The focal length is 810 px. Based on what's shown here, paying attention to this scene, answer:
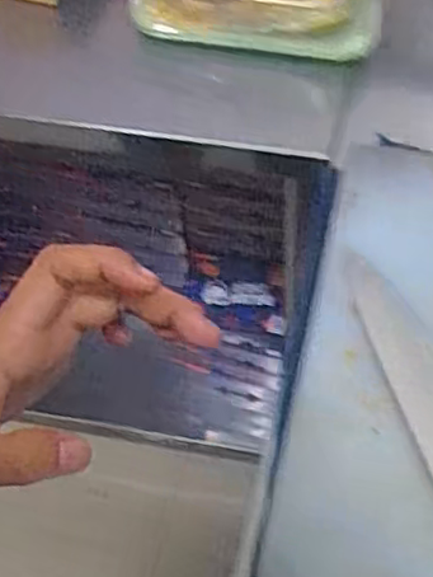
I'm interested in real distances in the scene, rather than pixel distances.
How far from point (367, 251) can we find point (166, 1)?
31.4cm

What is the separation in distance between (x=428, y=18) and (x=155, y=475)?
2.816 ft

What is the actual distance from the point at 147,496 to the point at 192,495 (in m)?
0.080

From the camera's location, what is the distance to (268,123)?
80.9cm

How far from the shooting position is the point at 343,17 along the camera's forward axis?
0.686 metres

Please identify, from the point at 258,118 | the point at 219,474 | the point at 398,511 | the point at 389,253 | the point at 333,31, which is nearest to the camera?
the point at 398,511

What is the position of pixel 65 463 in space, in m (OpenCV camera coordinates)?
(-0.054, 0.063, 0.289)

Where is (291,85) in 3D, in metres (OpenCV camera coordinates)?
(0.069, -0.184, 0.747)

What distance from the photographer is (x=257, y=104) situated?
796 millimetres

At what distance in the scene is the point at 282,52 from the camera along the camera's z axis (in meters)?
0.729

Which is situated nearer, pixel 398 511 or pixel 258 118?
pixel 398 511

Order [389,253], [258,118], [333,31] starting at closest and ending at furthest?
[389,253]
[333,31]
[258,118]

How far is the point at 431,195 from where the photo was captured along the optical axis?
2.034 feet

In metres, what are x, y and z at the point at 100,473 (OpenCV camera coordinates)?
(-0.204, 0.328, 1.431)

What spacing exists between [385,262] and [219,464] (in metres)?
0.881

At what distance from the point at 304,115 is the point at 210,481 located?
0.805 m

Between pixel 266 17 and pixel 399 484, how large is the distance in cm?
41.9

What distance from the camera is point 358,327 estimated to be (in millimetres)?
550

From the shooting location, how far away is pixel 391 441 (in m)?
0.507

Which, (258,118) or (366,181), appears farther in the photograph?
(258,118)

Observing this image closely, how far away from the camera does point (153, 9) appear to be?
756mm

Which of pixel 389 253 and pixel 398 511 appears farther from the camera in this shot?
pixel 389 253

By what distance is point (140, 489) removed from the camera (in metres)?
1.418
